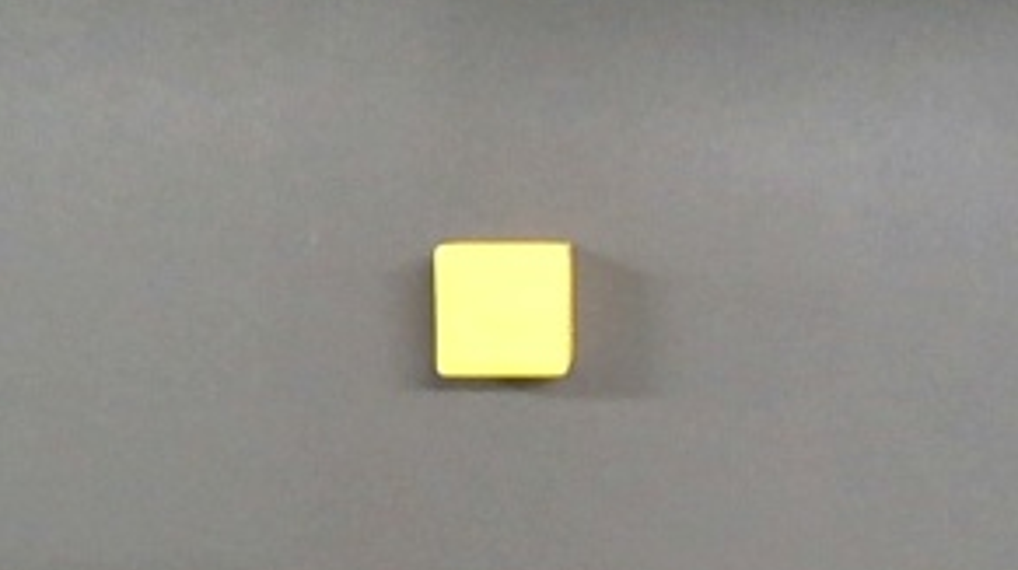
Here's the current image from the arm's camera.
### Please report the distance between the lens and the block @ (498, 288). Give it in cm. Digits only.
51.0

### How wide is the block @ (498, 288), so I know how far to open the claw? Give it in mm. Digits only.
51

